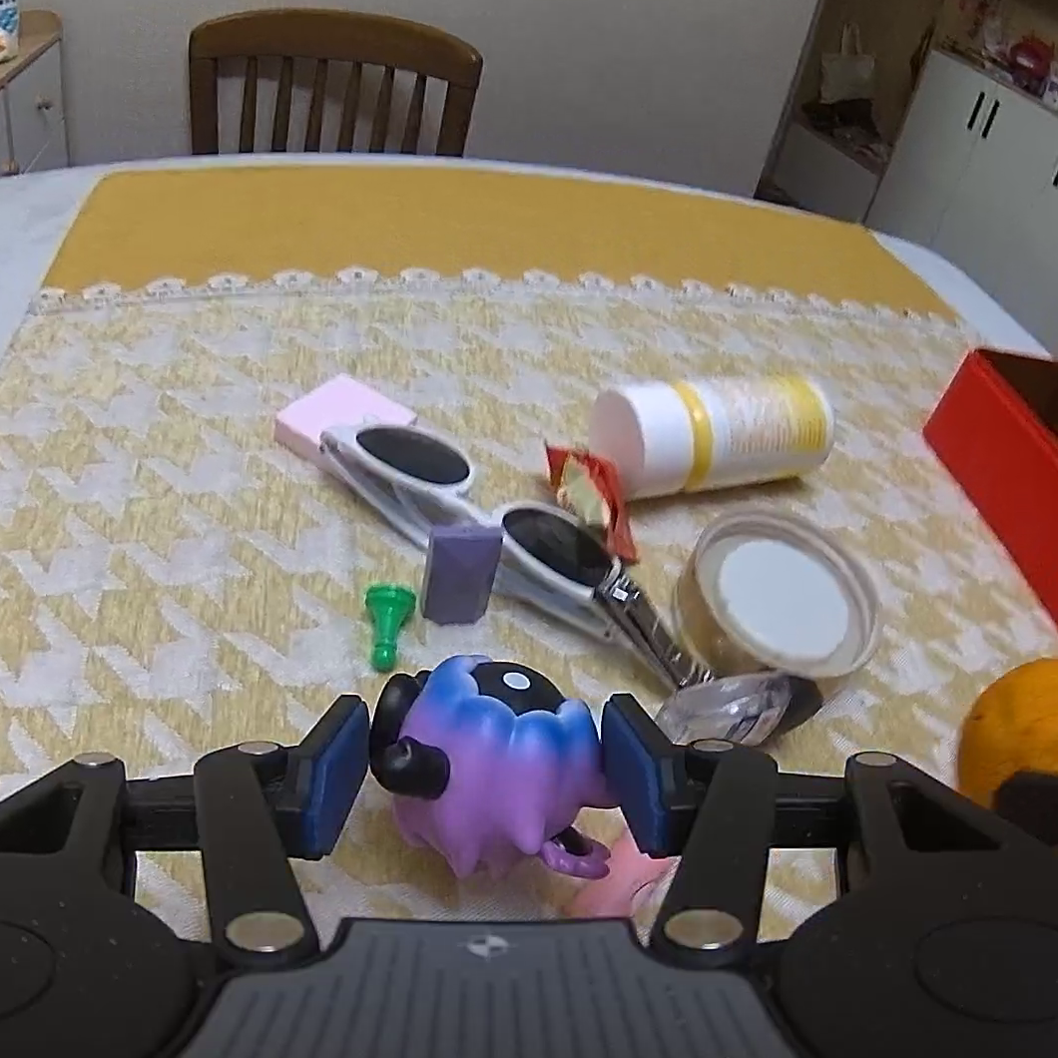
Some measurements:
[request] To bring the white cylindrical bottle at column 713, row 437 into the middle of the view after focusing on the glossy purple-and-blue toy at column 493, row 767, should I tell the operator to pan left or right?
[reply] Right
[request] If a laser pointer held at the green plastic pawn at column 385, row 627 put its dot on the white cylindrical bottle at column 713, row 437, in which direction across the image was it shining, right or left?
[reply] Right
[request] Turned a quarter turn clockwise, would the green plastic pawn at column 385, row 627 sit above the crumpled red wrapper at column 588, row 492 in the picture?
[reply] Yes
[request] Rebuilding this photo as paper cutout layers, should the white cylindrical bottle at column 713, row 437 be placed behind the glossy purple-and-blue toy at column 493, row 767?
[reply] Yes
